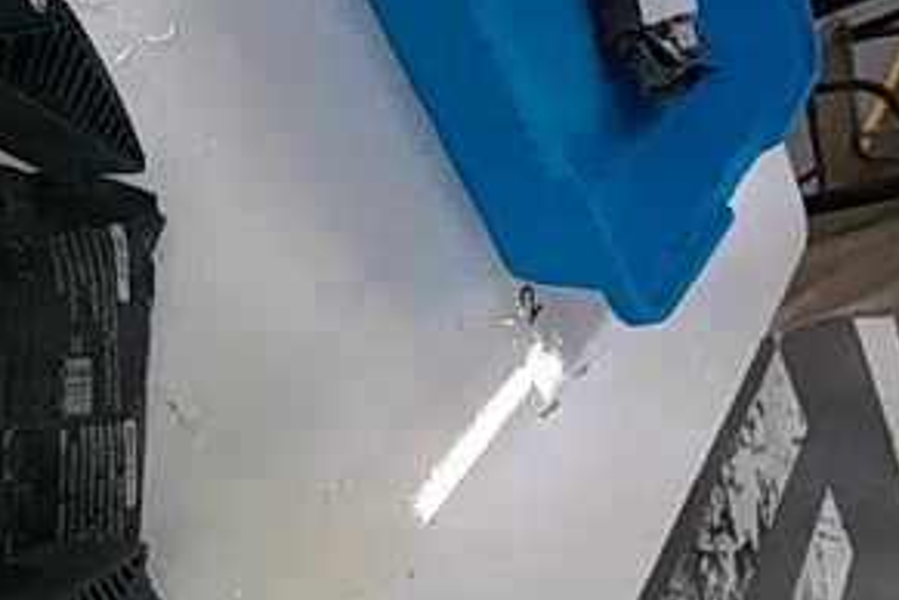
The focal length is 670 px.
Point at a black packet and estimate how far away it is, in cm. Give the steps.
Location: (675, 66)
Opposite edges: (603, 50), (698, 24)
Span in pixels = √((698 − 603)² + (50 − 24)²) = 98 px
Actual span ≈ 6.0 cm
Depth = focal length × actual span ÷ span in pixels = 670 × 6.0 ÷ 98 = 41.0 cm
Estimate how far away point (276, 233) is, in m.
0.259
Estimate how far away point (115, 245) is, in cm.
21.0
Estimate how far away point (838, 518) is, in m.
2.800
